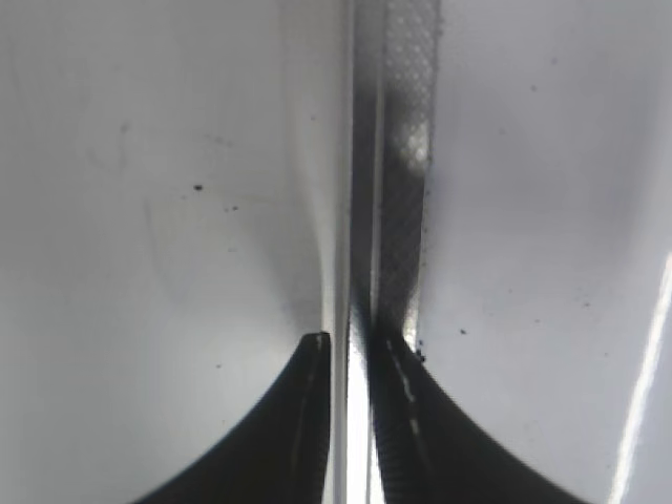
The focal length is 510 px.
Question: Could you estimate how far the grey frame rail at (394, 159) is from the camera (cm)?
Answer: 9.8

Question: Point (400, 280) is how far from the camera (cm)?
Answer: 10.7

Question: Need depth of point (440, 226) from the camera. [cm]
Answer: 10.3

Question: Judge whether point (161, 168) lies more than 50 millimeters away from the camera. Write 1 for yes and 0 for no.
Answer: 1

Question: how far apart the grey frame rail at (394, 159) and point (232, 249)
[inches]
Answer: 1.5

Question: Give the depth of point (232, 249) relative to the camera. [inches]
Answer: 4.3

